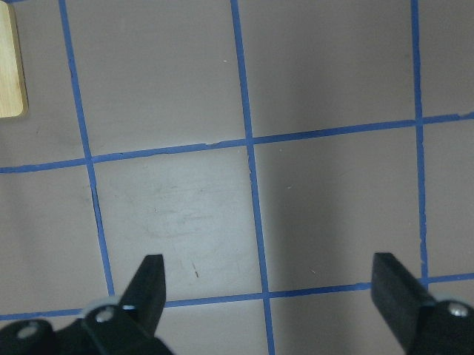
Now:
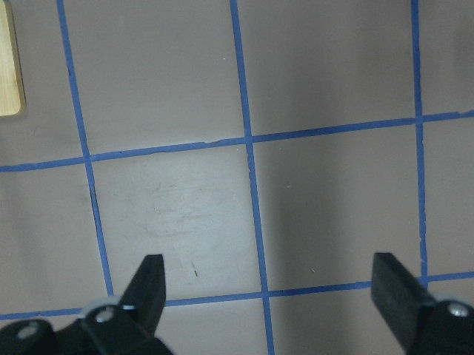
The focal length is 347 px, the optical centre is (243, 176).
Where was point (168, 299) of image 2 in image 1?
[169, 299]
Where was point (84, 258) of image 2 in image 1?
[86, 259]
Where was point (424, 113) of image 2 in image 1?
[424, 115]
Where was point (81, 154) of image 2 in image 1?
[82, 156]
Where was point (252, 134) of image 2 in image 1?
[253, 135]
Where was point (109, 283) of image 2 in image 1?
[111, 284]
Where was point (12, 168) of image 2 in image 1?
[15, 169]
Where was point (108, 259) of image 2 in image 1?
[109, 260]
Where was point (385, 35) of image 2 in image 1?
[385, 38]
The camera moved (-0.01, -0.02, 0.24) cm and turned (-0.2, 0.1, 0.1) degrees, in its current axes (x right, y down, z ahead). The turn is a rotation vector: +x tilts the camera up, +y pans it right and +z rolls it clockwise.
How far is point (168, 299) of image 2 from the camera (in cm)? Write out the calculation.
Same point in image 1: (169, 299)
Lens distortion: small
Without the rotation = (169, 299) rotated by (0.2, -0.1, -0.1) degrees = (169, 298)
Shift in x = 169 − 168 = 1 px, too small to triangulate
Depth by eye ≈ 53.5 cm
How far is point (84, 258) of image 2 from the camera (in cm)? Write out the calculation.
Same point in image 1: (86, 259)
Lens distortion: small
Without the rotation = (86, 259) rotated by (0.2, -0.1, -0.1) degrees = (86, 258)
Shift in x = 86 − 84 = 2 px, too small to triangulate
Depth by eye ≈ 52.9 cm
